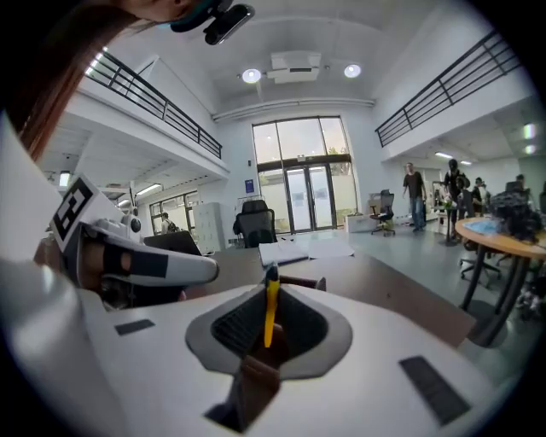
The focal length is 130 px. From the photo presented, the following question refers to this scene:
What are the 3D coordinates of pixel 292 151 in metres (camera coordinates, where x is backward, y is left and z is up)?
(-3.864, -0.582, 2.161)

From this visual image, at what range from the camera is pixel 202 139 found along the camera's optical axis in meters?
2.868

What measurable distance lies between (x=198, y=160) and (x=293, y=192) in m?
2.786

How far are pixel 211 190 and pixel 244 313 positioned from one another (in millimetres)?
4478

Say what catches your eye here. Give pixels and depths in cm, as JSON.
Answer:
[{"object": "box", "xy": [304, 282], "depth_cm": 23.1}, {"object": "knife", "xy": [271, 309], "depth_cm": 10.1}]

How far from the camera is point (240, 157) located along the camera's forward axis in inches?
149.39

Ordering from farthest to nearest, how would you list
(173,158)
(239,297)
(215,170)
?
(215,170) > (173,158) > (239,297)

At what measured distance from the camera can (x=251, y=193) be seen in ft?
12.715

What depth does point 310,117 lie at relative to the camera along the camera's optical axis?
3723 mm

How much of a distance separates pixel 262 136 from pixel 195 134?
6.883ft

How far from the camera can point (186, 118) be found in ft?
6.968

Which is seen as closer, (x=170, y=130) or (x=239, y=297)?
(x=239, y=297)

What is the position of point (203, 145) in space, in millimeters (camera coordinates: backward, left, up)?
(-2919, 1886, 1946)

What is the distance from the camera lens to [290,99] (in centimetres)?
313.3

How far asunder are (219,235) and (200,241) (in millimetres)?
710

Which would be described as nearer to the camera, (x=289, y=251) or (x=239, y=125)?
(x=289, y=251)

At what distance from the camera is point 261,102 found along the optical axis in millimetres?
3181

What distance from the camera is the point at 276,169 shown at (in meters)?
3.922
